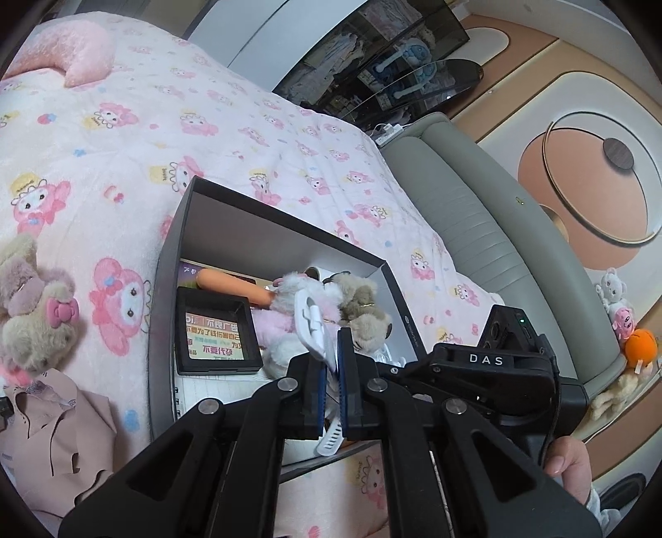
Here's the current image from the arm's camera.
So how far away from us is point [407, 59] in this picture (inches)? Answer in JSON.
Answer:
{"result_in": 56.1}
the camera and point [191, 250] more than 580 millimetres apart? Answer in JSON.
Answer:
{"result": false}
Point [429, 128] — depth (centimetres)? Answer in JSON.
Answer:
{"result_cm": 122.1}
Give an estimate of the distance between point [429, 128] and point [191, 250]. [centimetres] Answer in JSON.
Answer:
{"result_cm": 145.2}
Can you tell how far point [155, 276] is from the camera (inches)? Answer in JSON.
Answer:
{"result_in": 8.5}
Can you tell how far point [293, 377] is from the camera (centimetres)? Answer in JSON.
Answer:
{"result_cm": 8.8}
